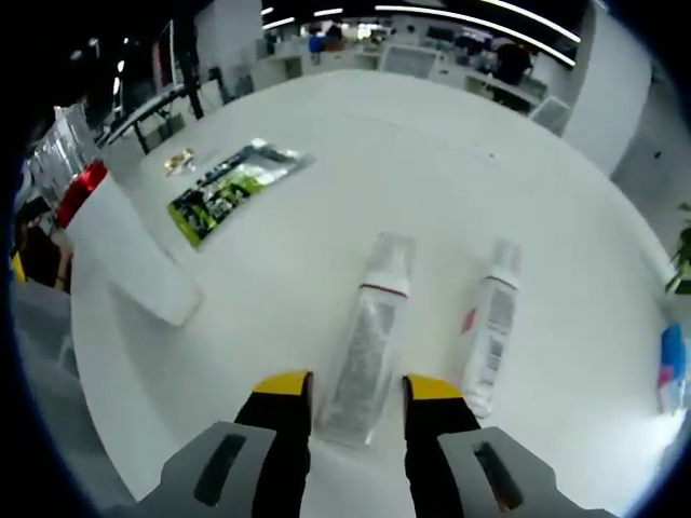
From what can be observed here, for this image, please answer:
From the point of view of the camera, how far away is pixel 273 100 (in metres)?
0.42

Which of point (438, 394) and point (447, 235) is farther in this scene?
point (447, 235)

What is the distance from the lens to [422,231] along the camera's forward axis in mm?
184

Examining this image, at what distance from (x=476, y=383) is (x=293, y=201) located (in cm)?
20.3

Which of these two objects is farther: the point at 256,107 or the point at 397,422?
the point at 256,107

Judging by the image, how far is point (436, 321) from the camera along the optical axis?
143mm

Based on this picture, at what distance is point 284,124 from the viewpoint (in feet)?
1.03

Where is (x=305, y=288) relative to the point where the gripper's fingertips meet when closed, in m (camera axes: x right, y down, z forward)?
(-0.049, -0.042, 0.026)

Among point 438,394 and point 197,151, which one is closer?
point 438,394

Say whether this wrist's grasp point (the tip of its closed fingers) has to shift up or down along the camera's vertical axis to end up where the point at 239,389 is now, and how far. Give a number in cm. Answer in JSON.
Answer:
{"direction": "down", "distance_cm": 2.0}

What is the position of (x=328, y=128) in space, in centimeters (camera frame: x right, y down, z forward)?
(-4.6, -21.2, 29.6)

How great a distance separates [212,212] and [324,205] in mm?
120

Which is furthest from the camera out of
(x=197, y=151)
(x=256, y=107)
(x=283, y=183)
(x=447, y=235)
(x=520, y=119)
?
(x=520, y=119)

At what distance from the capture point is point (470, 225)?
0.19 meters

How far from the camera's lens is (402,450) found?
0.324 ft

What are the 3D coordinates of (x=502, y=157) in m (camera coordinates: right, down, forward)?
(0.229, -0.180, 0.281)

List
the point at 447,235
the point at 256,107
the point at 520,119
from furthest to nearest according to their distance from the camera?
the point at 520,119 → the point at 256,107 → the point at 447,235

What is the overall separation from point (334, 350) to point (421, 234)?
11.4cm

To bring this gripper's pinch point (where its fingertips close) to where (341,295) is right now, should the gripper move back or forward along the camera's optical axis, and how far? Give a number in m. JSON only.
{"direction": "forward", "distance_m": 0.025}

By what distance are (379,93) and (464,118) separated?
21.5 cm

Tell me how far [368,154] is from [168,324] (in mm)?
272

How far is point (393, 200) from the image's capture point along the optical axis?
20.4 cm

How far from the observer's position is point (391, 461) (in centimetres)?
9.5

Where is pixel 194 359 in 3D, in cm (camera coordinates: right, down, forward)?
(-11.6, 6.4, 12.1)

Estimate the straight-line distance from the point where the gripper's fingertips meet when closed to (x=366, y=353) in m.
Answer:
0.03

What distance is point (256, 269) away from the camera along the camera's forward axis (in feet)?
0.53

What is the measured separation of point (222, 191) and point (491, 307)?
10.65 inches
